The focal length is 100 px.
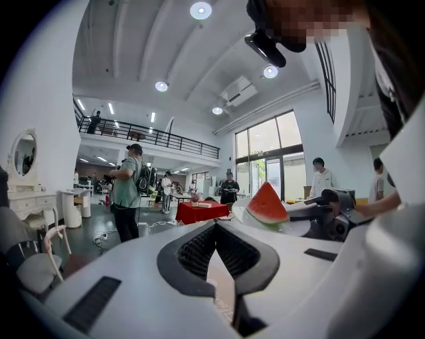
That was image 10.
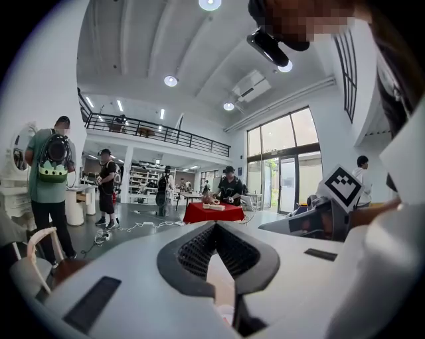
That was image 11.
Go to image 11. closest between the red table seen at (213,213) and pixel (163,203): the red table seen at (213,213)
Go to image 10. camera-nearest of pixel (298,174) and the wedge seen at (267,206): the wedge seen at (267,206)
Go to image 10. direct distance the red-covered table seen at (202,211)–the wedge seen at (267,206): 5.0 feet
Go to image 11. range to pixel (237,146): 19.4 feet
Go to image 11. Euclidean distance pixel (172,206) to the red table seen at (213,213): 8.9 feet
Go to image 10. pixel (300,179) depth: 10.3 feet
